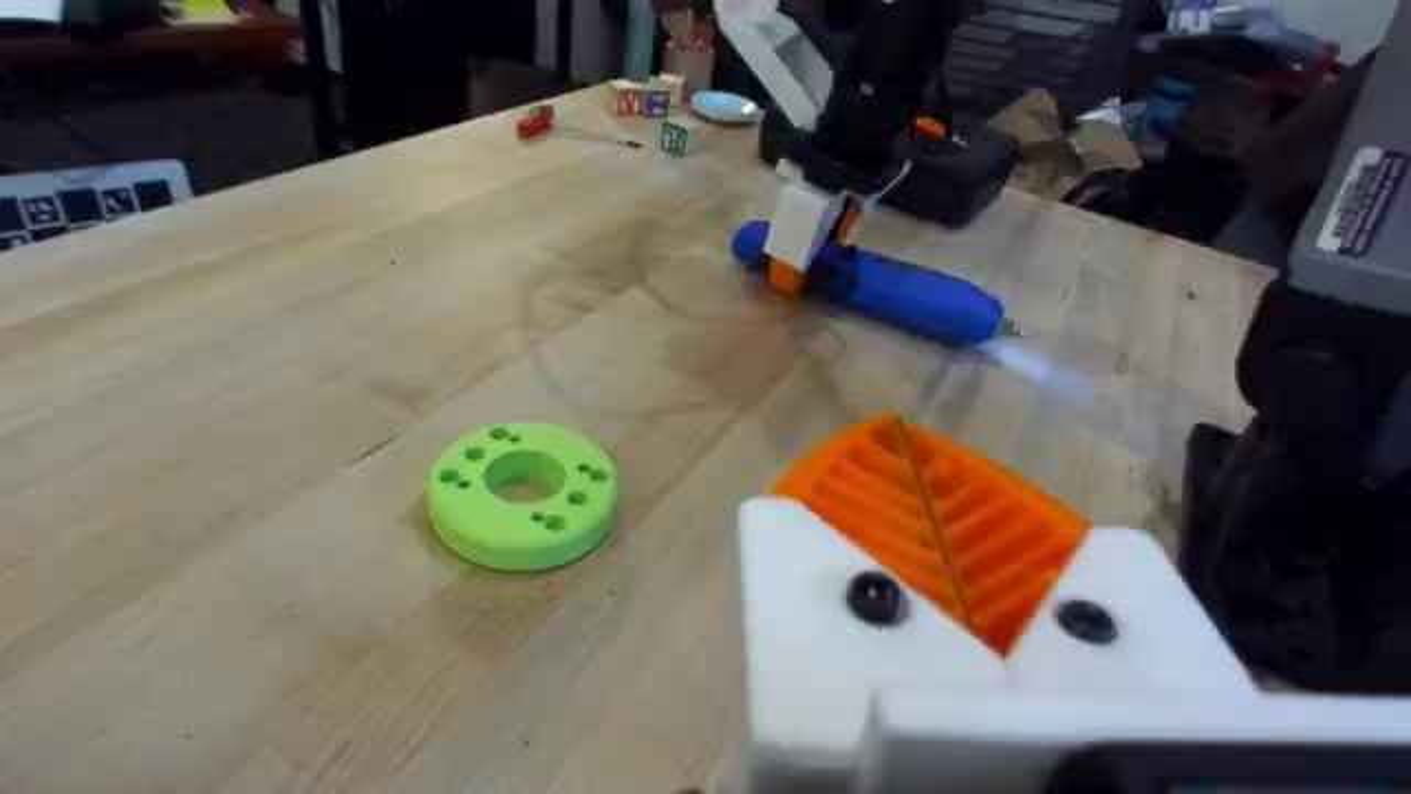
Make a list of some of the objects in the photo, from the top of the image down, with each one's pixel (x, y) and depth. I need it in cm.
- wooden alphabet block: [627, 98]; 89.3 cm
- wooden alphabet block: [658, 102]; 90.2 cm
- blue white plate: [715, 106]; 93.0 cm
- red screwdriver: [539, 120]; 81.9 cm
- wooden alphabet block: [682, 135]; 81.1 cm
- green plastic disc: [519, 497]; 39.3 cm

